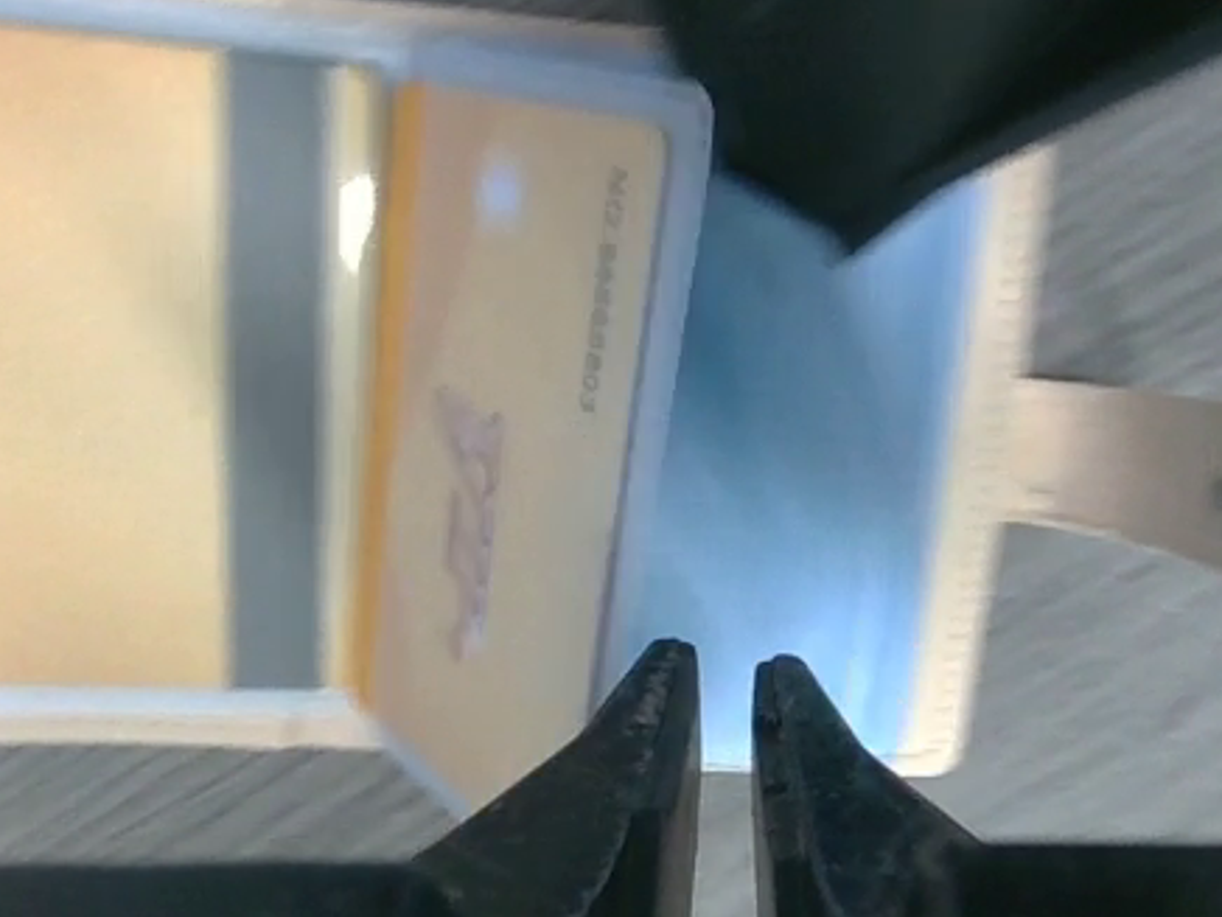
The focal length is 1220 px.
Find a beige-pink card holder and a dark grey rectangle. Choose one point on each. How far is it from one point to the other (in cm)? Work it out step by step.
Beige-pink card holder: at (1139, 466), depth ≈ 17.3 cm
Dark grey rectangle: at (273, 82), depth ≈ 14.9 cm
Gap across the image ≈ 12.4 cm
Depth gap = 17.3 - 14.9 = 2.4 cm
Total distance = √(gap across the image² + depth gap²) = √(12.4² + 2.4²) = 12.6 cm
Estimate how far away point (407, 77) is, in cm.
14.9
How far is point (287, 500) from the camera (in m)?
0.163
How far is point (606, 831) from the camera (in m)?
0.088
